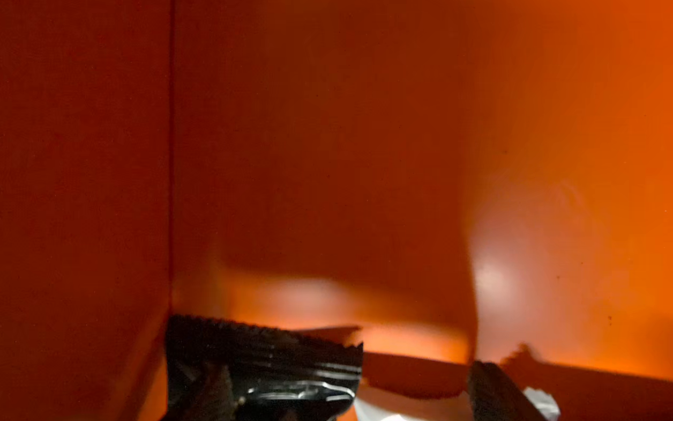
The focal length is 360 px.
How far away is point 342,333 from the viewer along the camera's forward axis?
102 millimetres

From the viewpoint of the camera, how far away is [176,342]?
9.7cm

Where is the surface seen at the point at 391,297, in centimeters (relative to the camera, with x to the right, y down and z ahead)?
(1.5, 2.1, 9.7)

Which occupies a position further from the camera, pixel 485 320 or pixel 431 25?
pixel 485 320

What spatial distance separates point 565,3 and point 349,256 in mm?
69

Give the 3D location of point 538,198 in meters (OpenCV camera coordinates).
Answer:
(0.048, -0.003, 0.083)

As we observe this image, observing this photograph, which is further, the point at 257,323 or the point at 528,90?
the point at 257,323

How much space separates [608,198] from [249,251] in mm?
87

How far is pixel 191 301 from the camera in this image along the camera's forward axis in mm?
101

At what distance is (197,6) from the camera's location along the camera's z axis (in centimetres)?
7.3

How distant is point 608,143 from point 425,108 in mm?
42

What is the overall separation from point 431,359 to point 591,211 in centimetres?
5.5

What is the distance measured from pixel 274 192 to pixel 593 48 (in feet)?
0.245

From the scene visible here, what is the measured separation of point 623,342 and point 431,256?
0.058 metres

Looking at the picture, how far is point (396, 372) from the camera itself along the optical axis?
10.6cm

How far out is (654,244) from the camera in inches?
3.36

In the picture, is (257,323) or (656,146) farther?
(257,323)

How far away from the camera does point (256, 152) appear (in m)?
0.084

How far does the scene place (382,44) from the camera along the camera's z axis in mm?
72

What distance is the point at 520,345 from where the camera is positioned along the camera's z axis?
100mm

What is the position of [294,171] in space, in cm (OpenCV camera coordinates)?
(-1.0, -0.9, 8.5)
